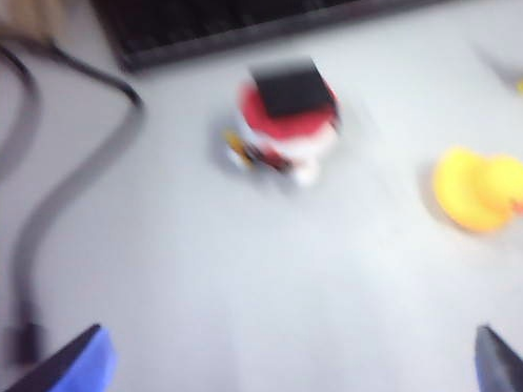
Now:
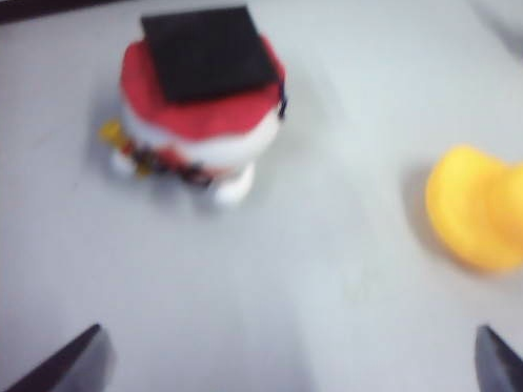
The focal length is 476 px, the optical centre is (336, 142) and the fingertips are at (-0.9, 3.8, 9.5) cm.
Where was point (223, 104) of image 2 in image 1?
[299, 118]
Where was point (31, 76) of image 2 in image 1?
[171, 107]
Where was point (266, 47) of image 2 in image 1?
[325, 84]
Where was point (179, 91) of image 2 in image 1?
[274, 110]
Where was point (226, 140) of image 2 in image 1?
[301, 140]
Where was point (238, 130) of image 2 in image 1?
[307, 134]
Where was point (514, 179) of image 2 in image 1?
[489, 167]
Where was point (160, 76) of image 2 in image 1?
[263, 101]
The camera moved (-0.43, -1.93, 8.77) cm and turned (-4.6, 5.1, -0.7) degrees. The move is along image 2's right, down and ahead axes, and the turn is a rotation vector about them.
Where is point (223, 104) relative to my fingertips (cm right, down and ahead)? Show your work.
In image 1: (299, 118)
Lens distortion: small
With the camera's turn undone = (299, 118) rotated by (4.6, -5.1, 0.7) degrees = (256, 78)
Disparity in x = 256 − 223 = 33 px
Pixels from centre = 256 − 336 = -80 px
Depth = (focal length × move right − pixels from centre × move ahead) ÷ disparity = (476 × (-0.43) − (-80) × 8.77) ÷ 33 = (-204.68 − (-701.6)) ÷ 33 = 496.92 ÷ 33 = 15.1 cm
Right of the camera = (x − centre x) × depth ÷ focal length = (223 − 336) × 15.1 ÷ 476 = -3.6 cm
Down from the camera = (y − centre y) × depth ÷ focal length = (104 − 142) × 15.1 ÷ 476 = -1.2 cm
Offset = (right, down, depth) − fingertips = (-3.6, -1.2, 15.1) − (-0.9, 3.8, 9.5) = (-2.7, -5.0, 5.6) cm
Between the fingers? no
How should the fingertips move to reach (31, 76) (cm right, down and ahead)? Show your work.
In image 1: (171, 107)
Lens distortion: small
With the camera's turn undone = (171, 107) rotated by (4.6, -5.1, 0.7) degrees = (121, 64)
Disparity in x = 121 − 31 = 90 px
Pixels from centre = 121 − 336 = -215 px
Depth = (focal length × move right − pixels from centre × move ahead) ÷ disparity = (476 × (-0.43) − (-215) × 8.77) ÷ 90 = (-204.68 − (-1885.55)) ÷ 90 = 1680.87 ÷ 90 = 18.7 cm
Right of the camera = (x − centre x) × depth ÷ focal length = (31 − 336) × 18.7 ÷ 476 = -12.0 cm
Down from the camera = (y − centre y) × depth ÷ focal length = (76 − 142) × 18.7 ÷ 476 = -2.6 cm
Offset = (right, down, depth) − fingertips = (-12.0, -2.6, 18.7) − (-0.9, 3.8, 9.5) = (-11.1, -6.4, 9.2) cm
Between the fingers? no
